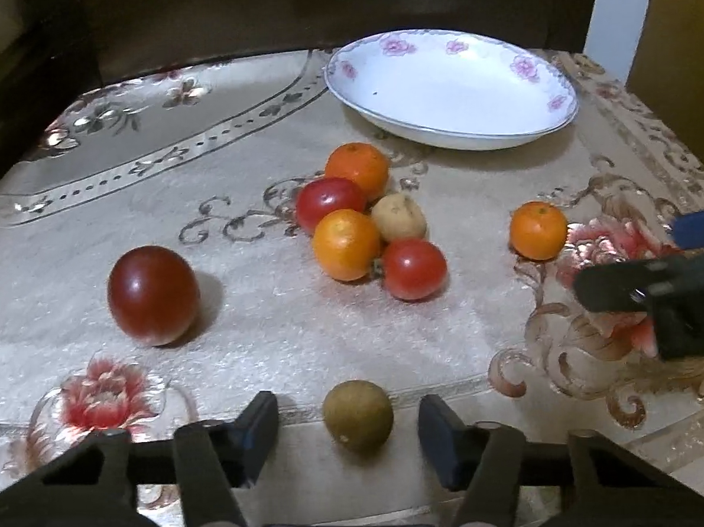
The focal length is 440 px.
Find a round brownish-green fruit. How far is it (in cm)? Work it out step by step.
Position in the image: (359, 411)
Edge pixels: (325, 399), (390, 431)
Apparent size = sqrt((390 - 325)**2 + (431 - 399)**2) = 72 px
True size ~ 2.6 cm
Distance = focal length * true size / apparent size = 440 * 2.6 / 72 = 15.9 cm
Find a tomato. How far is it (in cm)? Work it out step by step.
Position in the image: (414, 265)
Edge pixels: (383, 272), (446, 265)
Apparent size = sqrt((446 - 383)**2 + (272 - 265)**2) = 63 px
True size ~ 2.9 cm
Distance = focal length * true size / apparent size = 440 * 2.9 / 63 = 20.3 cm
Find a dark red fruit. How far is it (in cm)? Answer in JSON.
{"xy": [152, 286], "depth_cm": 16.3}
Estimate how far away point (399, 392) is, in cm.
17.3
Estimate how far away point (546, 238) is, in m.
0.200
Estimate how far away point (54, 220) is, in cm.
23.6
